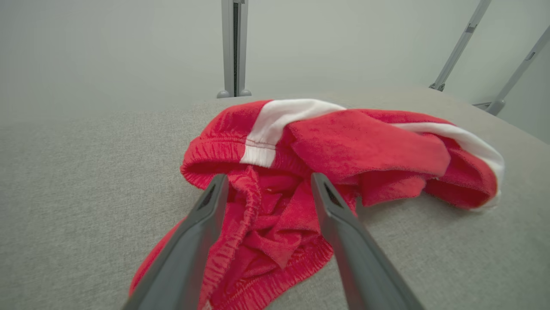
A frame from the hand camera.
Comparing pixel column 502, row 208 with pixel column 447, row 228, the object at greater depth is pixel column 502, row 208.
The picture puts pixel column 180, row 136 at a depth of 24.8 cm.
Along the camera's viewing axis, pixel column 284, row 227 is 12.9 cm out.
